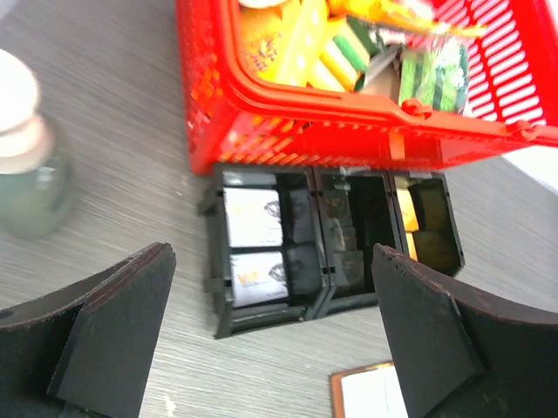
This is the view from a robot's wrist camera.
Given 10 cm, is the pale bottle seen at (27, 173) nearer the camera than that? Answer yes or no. no
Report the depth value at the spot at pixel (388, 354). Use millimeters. That's 487 mm.
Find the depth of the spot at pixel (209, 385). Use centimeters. Its depth is about 36.9 cm.
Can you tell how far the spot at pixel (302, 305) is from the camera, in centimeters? Roughly 40.5 cm from the viewpoint.
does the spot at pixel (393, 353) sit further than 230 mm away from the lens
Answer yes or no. no
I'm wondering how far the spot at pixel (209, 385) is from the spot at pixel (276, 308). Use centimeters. I get 10.9 cm.
